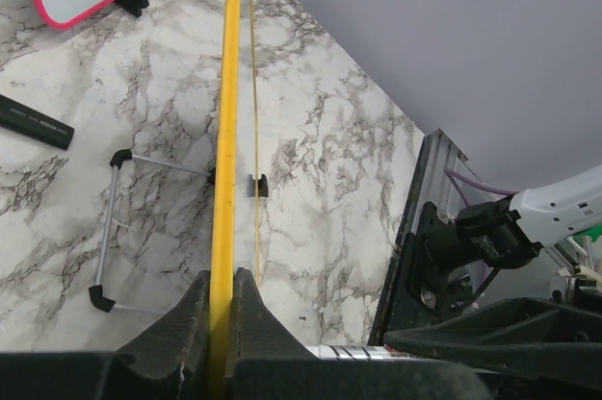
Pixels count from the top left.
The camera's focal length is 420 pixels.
In the direction the fingers point, how far is the yellow strip seen at (227, 115) ahead of the jaws? Use millimetres.
=> 39 millimetres
